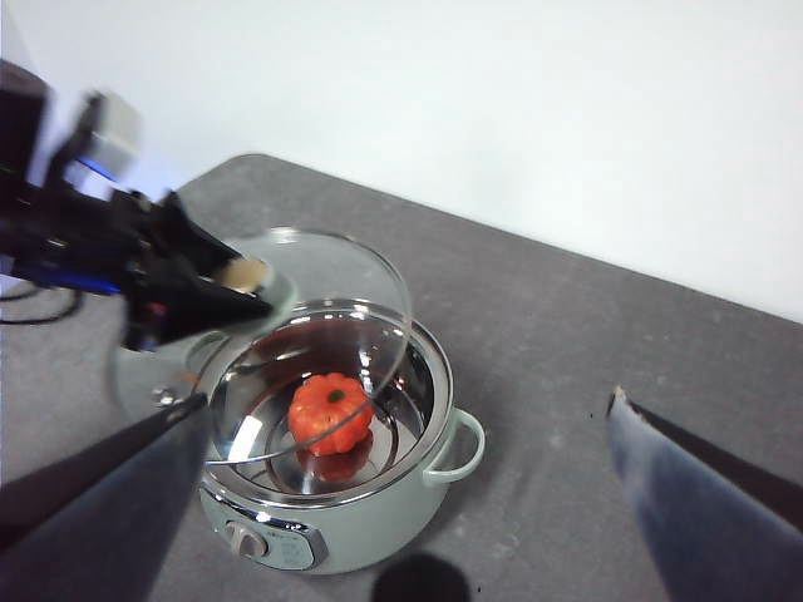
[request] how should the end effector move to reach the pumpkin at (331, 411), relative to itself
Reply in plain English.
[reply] The TCP reaches the pumpkin at (331, 411) after a tool-frame translation of 7.5 cm to the left, 22.1 cm down and 34.6 cm forward.
